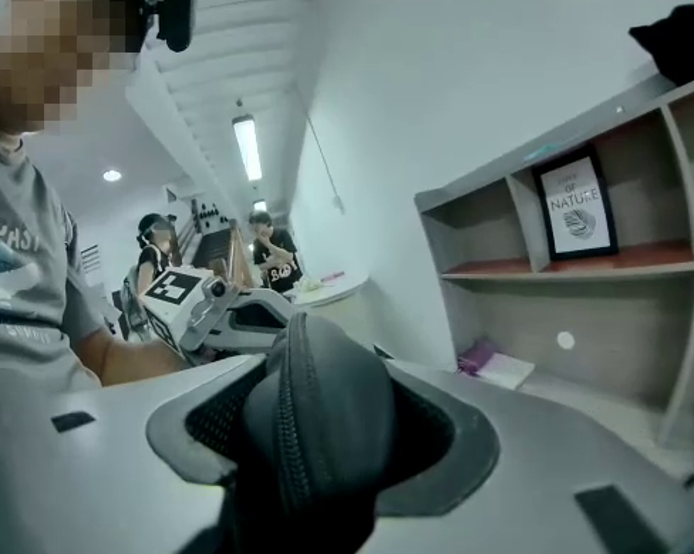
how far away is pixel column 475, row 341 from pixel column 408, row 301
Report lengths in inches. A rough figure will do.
18
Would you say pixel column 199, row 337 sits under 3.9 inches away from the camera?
No.
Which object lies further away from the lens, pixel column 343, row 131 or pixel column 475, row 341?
pixel column 343, row 131
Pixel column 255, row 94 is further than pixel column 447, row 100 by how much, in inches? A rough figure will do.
38
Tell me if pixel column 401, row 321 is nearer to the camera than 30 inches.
No.
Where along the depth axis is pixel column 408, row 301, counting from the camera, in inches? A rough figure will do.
46
